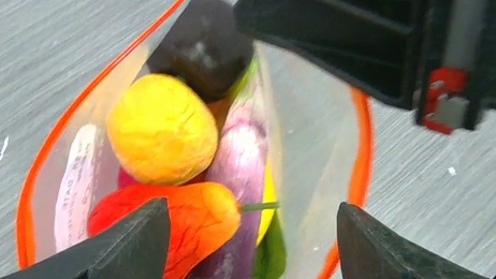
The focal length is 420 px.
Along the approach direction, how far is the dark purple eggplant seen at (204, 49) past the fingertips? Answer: 11.7 centimetres.
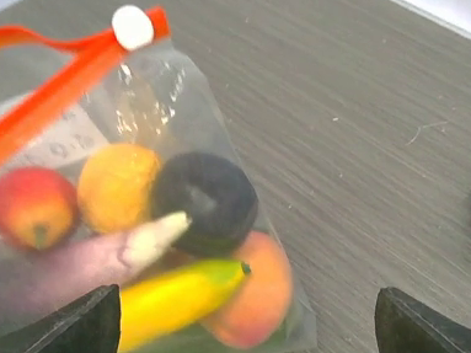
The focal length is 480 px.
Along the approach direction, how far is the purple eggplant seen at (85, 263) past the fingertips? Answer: 5.8 centimetres.
